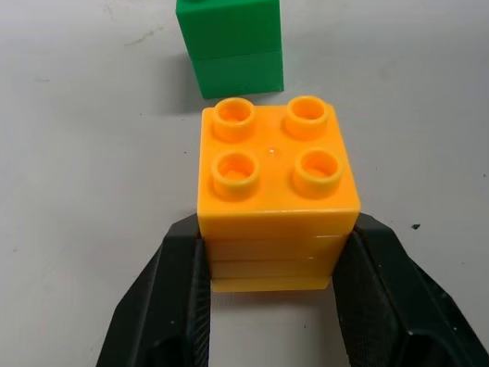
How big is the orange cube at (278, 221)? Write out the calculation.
True size ~ 4.7 cm
Endpoints: (275, 105), (280, 290)
Apparent size = sqrt((280 - 275)**2 + (290 - 105)**2) = 185 px
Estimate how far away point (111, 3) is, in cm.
19.9
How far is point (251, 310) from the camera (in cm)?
9.8
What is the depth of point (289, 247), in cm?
8.4
